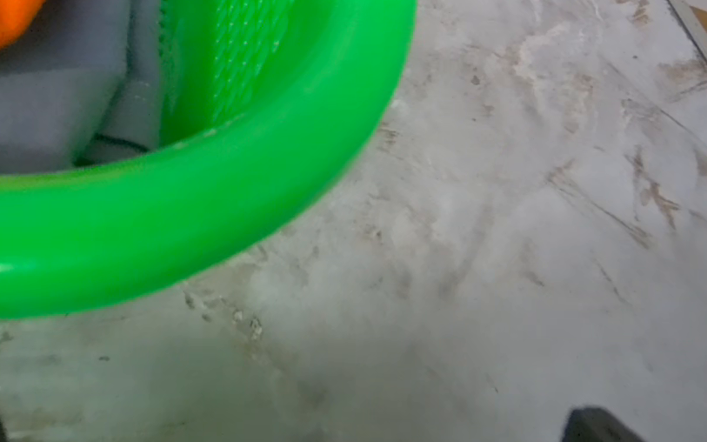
(1) Let me check the distance from the spot at column 416, row 209 to the grey shirt at column 7, row 116. Measure in m. Leave out the unit.
Solution: 0.132
(2) Tell me how far into the scene the grey shirt at column 7, row 116 sits, measured from the camera. Measure in m. Leave out the unit.
Solution: 0.101
(3) Please compare the spot at column 83, row 419 and the spot at column 417, row 131 and say which is nearer to the camera.
Solution: spot at column 83, row 419
(4) For this image, determine the depth of the spot at column 586, row 321. Measure in m. Leave out the unit.
Solution: 0.201
(5) Can you tell me which is farther away, the spot at column 166, row 302 or the spot at column 170, row 200?
Solution: spot at column 166, row 302
(6) Can you estimate how far the spot at column 417, row 131 is from the spot at column 166, row 302 in m? Leave out the unit.
Solution: 0.106
(7) Say which is more distant from the camera: the spot at column 416, row 209 or the spot at column 167, row 261.
Solution: spot at column 416, row 209
